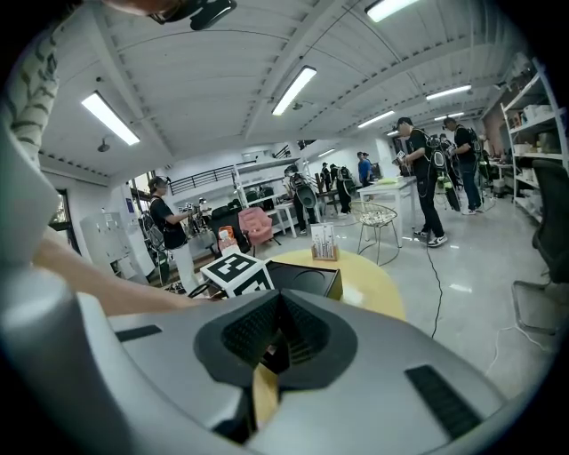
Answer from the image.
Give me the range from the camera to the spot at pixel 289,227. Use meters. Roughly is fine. 3.66
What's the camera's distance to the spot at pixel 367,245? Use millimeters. 1736
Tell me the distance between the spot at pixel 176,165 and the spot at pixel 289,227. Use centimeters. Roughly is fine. 634
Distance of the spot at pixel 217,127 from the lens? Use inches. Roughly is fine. 96
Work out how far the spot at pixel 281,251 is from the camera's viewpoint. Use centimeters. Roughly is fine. 240
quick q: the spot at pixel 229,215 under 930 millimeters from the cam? No
